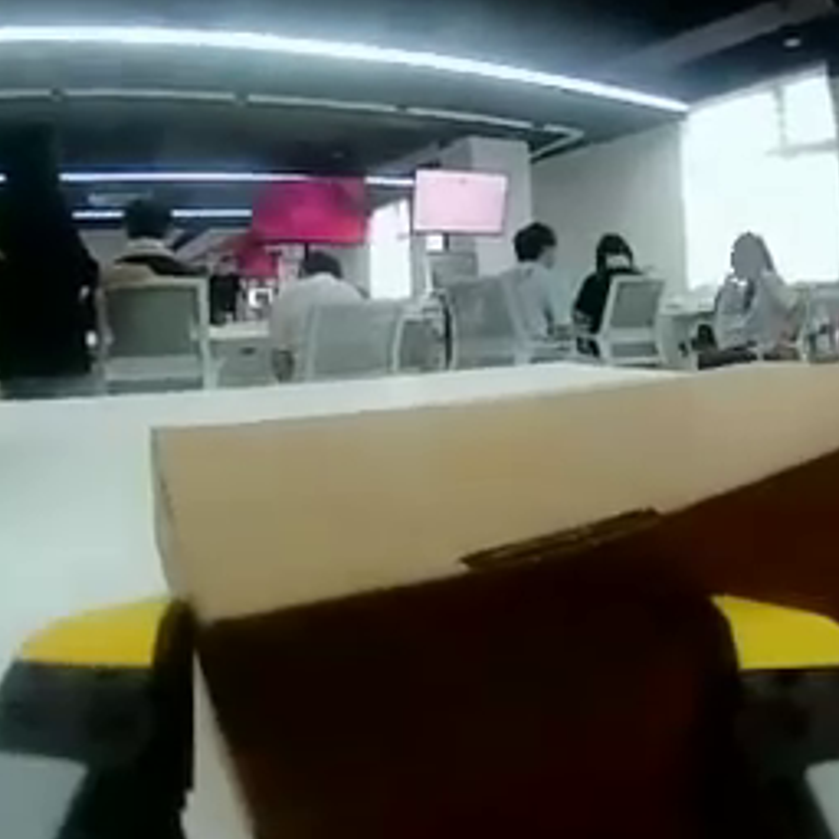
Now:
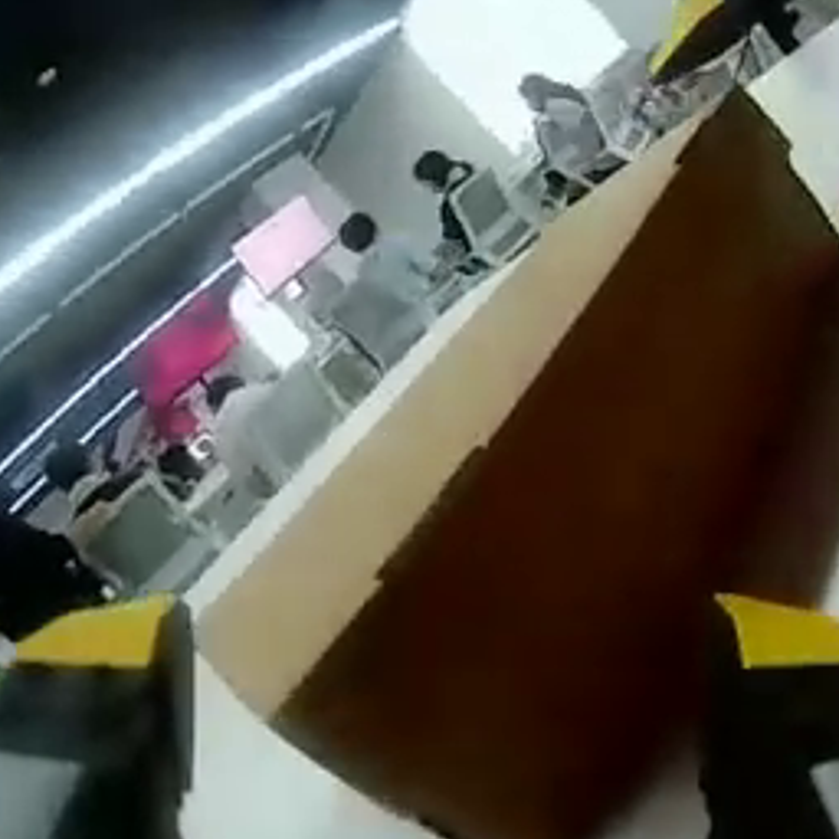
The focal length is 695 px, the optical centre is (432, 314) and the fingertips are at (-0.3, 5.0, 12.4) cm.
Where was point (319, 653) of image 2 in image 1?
[282, 603]
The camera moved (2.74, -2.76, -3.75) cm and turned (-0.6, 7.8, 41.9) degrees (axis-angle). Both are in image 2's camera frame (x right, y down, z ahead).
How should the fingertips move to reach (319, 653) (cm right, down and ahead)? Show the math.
In image 1: (282, 603)
Lens distortion: too large to triangulate
Estimated depth ~ 13.3 cm
Right of the camera ~ -2.4 cm
Down from the camera ~ 7.2 cm
From the fingertips = (right, down, depth) - fingertips = (-2.4, 7.2, 13.3) - (-0.3, 5.0, 12.4) = (-2.1, 2.2, 0.9) cm
Between the fingers? no
